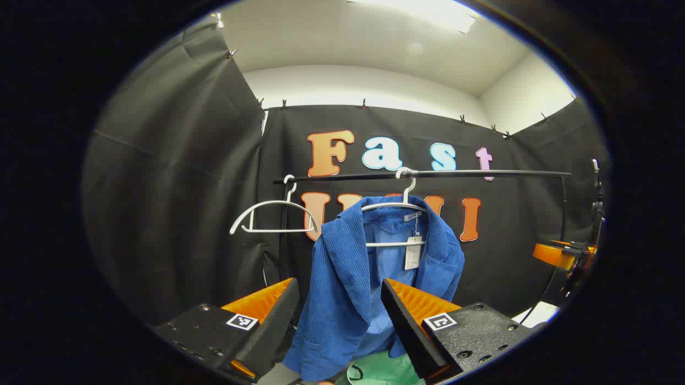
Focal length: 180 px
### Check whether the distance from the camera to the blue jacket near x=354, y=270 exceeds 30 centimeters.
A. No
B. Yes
A

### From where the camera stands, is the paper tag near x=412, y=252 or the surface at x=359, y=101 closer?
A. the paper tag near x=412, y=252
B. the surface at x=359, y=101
A

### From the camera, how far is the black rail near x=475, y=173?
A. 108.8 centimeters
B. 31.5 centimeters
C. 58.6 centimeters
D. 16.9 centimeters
B

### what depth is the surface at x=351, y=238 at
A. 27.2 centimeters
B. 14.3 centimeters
A

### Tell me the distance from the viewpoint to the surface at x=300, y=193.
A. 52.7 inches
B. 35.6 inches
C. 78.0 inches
B

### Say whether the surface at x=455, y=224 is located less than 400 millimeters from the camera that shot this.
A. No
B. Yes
A

